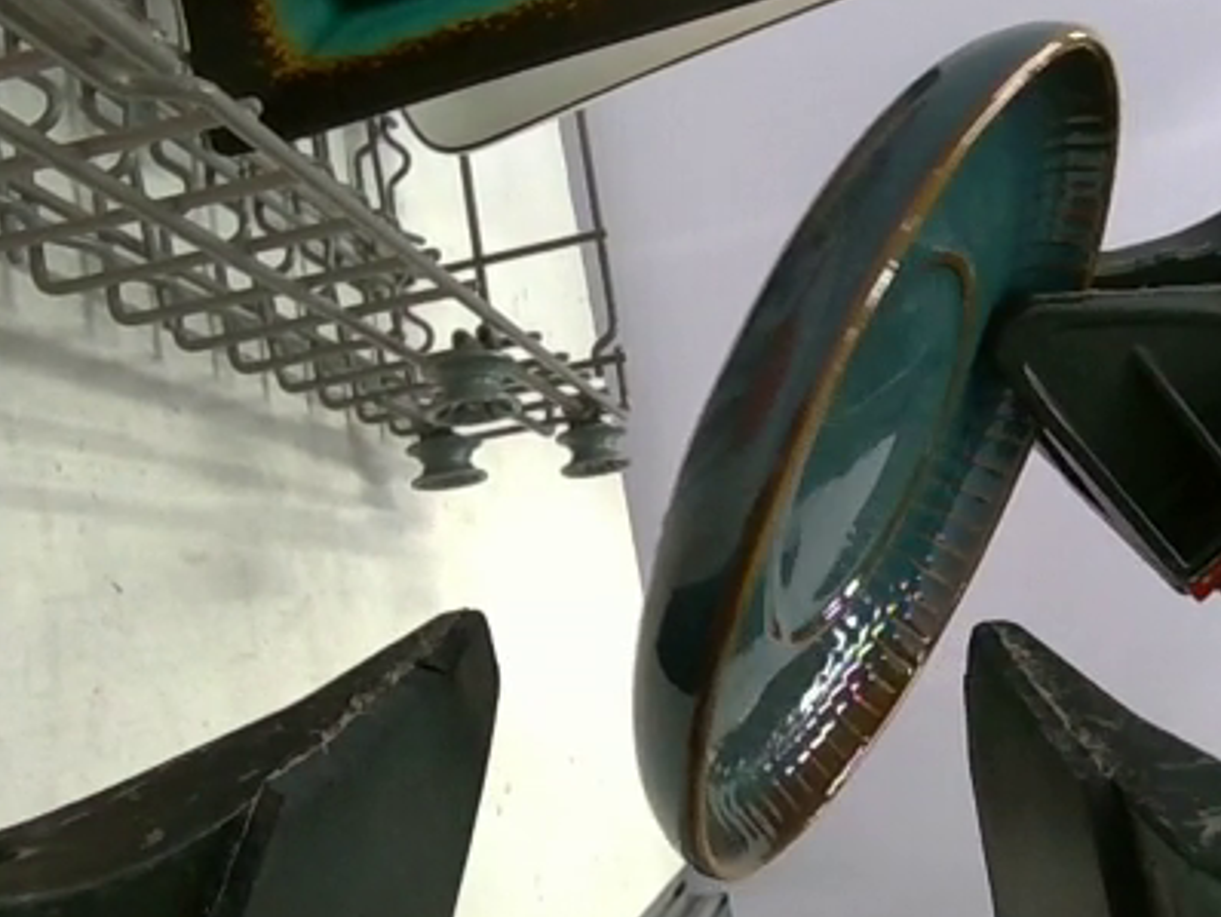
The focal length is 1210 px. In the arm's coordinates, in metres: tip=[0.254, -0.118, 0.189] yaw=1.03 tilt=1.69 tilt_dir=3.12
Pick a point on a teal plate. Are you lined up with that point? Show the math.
Teal plate: at (863, 443)
Going straight down, the gripper lands at: (661, 657)
Offset right in the image ~ 0.002 m
Offset up in the image ~ 0.074 m
Image right, in the arm's axes = (cos(yaw), sin(yaw)) = (cos(1.03), sin(1.03)) = (0.515, 0.857)
Image up, in the arm's axes = (-sin(yaw), cos(yaw)) = (-0.857, 0.515)
Move = offset right * image right + offset up * image up = 0.002 * (0.515, 0.857) + 0.074 * (-0.857, 0.515) = (-0.062, 0.040) m
Goal = tip + move = (0.254, -0.118) + (-0.062, 0.040) = (0.192, -0.078) m
Length of the move = sqrt((-0.062)**2 + 0.040**2) = 0.074 m
Lined up (within 0.02 m)? 0.074 >= 0.02, so no
